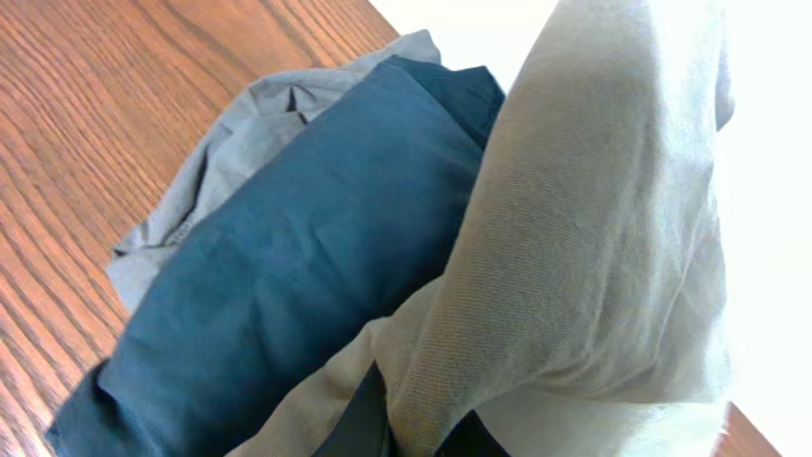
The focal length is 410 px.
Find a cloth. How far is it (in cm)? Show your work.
Pixel: (269, 113)
Opposite edges: (108, 266), (369, 53)
Size in pixels = sqrt((369 - 108)**2 + (266 - 53)**2) = 337 px
Real size ~ 22.0 cm
Depth = focal length * real size / size in pixels = 410 * 22.0 / 337 = 26.8 cm
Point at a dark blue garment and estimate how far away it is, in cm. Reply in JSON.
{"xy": [325, 241], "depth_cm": 20.7}
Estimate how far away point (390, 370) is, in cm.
7.9
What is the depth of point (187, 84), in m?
0.282
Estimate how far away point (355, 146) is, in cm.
22.4
